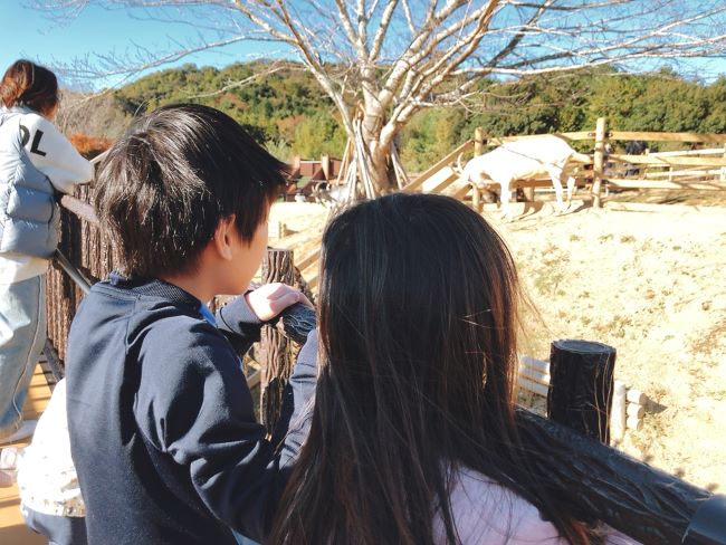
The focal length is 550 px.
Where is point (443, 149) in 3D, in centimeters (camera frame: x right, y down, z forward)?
(318, -485, 2148)

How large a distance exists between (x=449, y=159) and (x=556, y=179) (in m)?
2.29

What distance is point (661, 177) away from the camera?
40.2ft

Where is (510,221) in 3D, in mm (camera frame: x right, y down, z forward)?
(2385, -819, 8805)

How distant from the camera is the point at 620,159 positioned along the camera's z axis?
9180mm

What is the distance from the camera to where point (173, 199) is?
2.99 ft

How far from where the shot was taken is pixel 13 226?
215 cm

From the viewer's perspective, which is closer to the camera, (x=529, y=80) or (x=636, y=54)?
(x=636, y=54)

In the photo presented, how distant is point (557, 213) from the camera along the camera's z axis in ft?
28.5

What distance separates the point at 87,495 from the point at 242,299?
0.48 meters

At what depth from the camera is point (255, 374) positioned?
337 centimetres

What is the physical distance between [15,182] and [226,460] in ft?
6.30

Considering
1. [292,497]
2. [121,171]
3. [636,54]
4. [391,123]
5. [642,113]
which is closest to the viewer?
[292,497]

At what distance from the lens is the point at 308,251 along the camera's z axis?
351 inches

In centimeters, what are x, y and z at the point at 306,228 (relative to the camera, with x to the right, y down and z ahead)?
(-124, -97, 1199)

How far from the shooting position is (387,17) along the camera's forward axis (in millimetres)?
7199

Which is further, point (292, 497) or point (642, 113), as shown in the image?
point (642, 113)

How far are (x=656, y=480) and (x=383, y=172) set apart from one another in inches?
310

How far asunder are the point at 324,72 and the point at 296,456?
6.21m

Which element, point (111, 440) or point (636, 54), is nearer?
point (111, 440)

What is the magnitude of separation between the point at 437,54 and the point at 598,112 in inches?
545

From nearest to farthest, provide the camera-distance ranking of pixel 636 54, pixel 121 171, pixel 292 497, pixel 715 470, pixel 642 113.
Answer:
pixel 292 497 → pixel 121 171 → pixel 715 470 → pixel 636 54 → pixel 642 113

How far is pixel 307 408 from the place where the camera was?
2.72 feet
